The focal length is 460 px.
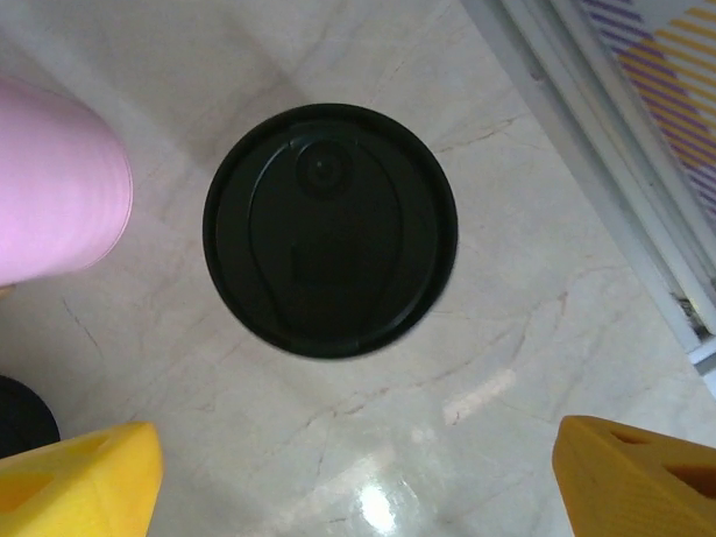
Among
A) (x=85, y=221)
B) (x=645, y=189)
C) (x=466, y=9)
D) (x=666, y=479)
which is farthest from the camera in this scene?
(x=645, y=189)

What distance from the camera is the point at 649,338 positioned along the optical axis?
0.270 metres

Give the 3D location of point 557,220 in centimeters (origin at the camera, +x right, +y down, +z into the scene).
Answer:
(11.4, -2.7, 26.4)

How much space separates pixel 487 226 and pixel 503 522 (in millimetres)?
186

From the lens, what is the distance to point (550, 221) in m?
0.264

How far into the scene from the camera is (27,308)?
278mm

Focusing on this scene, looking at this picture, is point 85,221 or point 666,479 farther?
point 85,221

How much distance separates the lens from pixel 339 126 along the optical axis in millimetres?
144

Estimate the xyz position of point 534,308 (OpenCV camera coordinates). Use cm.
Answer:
(10.4, 2.3, 27.0)

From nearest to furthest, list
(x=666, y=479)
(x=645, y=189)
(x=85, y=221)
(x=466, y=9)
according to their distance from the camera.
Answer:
(x=666, y=479) < (x=85, y=221) < (x=466, y=9) < (x=645, y=189)

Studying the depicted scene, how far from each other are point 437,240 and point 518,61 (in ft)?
0.578

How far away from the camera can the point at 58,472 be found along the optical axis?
69 millimetres

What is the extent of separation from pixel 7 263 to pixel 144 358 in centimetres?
10.4

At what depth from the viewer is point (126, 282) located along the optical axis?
27.4 cm

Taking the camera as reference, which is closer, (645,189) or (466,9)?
(466,9)

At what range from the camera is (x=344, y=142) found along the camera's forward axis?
14.3cm

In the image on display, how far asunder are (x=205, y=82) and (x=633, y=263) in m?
0.272

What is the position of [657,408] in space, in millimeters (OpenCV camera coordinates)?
(180, 84, 275)

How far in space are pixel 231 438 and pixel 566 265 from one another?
229 millimetres

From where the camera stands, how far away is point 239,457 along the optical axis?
0.286 metres

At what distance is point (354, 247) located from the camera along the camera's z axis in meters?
0.144

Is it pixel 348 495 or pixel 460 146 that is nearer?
pixel 460 146

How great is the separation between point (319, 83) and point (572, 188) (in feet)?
0.509
